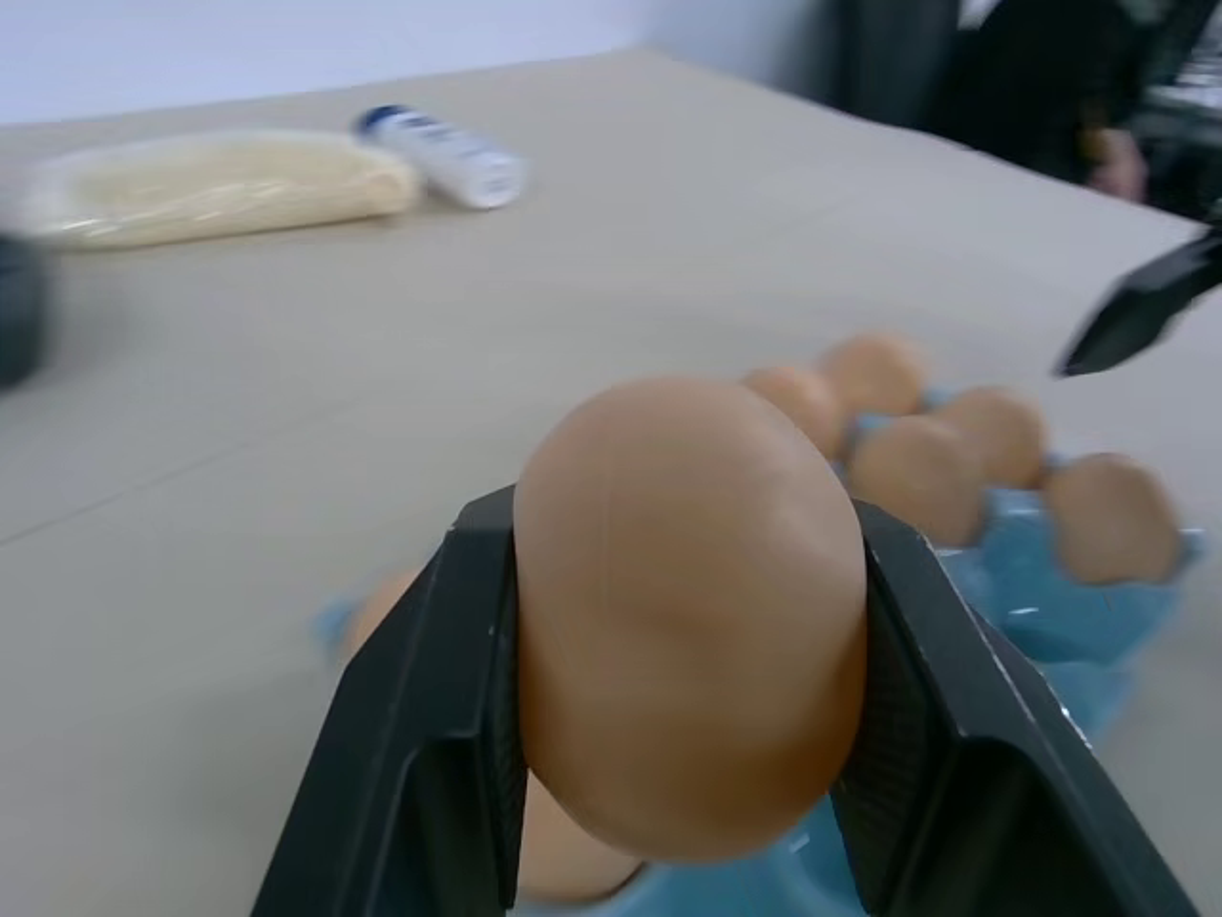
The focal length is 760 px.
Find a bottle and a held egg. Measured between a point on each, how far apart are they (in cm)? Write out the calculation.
Bottle: at (443, 159), depth ≈ 43.4 cm
Held egg: at (690, 614), depth ≈ 6.6 cm
Difference in the image plane ≈ 21.5 cm
Depth difference = 43.4 - 6.6 = 36.8 cm
Straight-line distance = √(difference in the image plane² + depth difference²) = √(21.5² + 36.8²) = 42.6 cm
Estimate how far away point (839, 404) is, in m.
0.28
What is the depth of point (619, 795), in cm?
6.8
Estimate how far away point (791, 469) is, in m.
0.07
